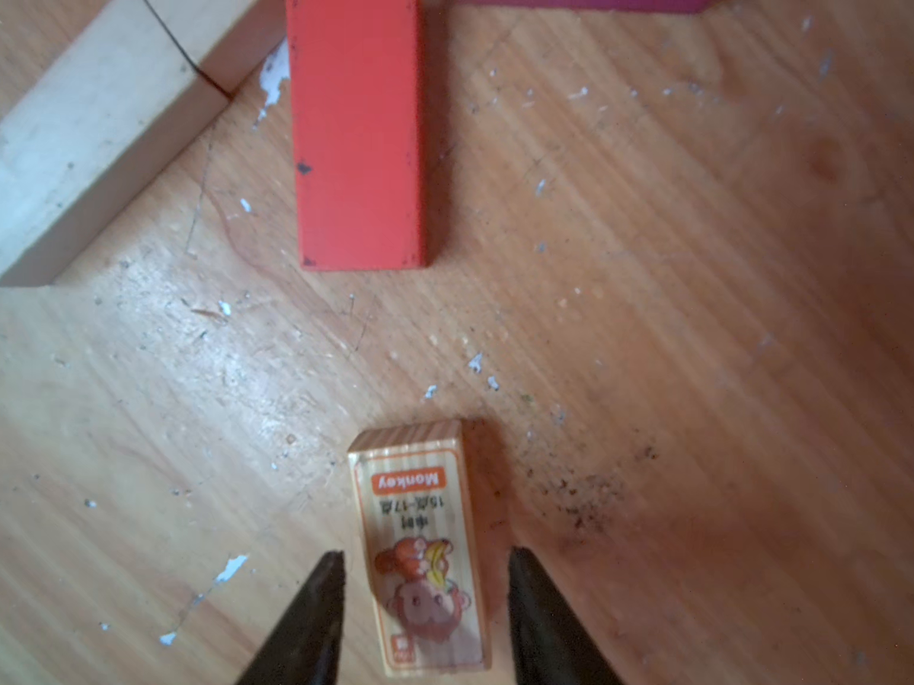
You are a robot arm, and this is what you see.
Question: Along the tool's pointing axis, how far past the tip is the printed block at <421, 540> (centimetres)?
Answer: 0.7 centimetres

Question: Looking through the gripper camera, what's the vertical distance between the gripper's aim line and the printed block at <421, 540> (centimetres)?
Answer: up: 0.2 centimetres

